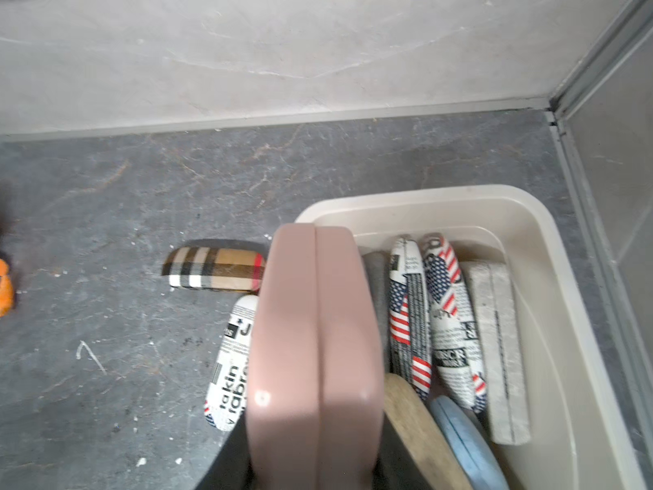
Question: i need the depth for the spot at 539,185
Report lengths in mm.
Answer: 442

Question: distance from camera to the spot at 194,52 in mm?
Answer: 427

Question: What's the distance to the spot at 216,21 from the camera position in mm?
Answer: 387

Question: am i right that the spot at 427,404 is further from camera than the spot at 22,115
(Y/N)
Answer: N

